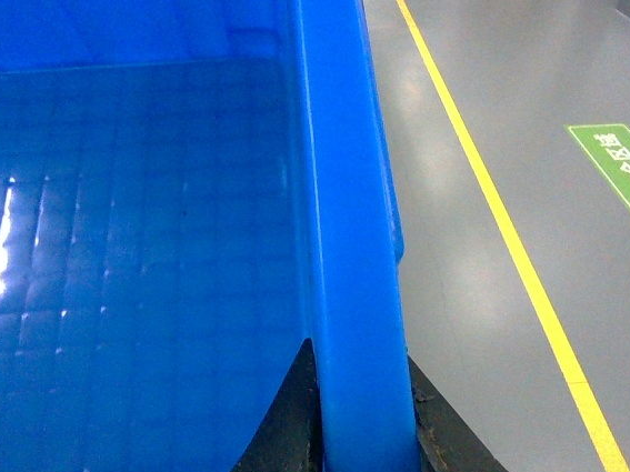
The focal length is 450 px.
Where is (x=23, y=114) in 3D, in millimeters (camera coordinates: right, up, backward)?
(-190, 79, -291)

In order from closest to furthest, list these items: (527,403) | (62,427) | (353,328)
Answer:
(353,328)
(62,427)
(527,403)

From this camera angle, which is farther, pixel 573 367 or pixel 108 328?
pixel 573 367

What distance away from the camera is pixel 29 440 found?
0.222 m

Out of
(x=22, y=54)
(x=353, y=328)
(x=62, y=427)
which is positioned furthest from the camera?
(x=22, y=54)

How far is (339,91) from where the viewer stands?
96mm

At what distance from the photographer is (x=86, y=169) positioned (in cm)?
26.4

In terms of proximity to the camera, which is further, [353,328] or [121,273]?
[121,273]

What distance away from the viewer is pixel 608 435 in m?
1.114

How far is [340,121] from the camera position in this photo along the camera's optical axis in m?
0.094

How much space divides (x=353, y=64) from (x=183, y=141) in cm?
19.5

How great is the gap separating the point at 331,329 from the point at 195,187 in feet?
0.674

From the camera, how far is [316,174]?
0.090 metres

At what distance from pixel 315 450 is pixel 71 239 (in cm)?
22.6

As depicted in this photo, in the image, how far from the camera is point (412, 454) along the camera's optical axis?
0.069 meters

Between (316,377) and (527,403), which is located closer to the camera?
(316,377)

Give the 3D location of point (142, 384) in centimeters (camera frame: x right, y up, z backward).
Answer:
(-8.4, -7.3, -21.5)

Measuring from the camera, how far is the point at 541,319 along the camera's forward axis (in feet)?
4.317

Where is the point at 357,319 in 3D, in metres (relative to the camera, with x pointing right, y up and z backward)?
(0.008, -0.015, -0.080)

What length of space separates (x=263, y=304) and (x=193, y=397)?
2.31 inches

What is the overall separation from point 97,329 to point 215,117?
144 mm

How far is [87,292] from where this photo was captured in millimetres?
239

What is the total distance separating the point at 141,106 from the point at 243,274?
12.7cm
